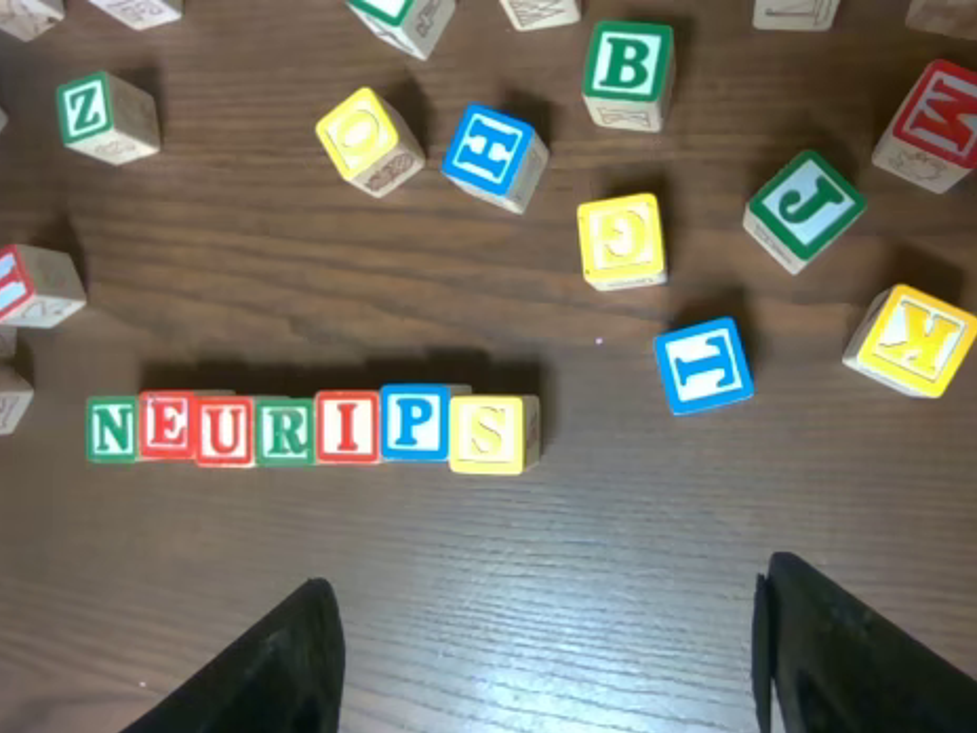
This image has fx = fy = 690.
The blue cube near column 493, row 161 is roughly 4 centimetres across.
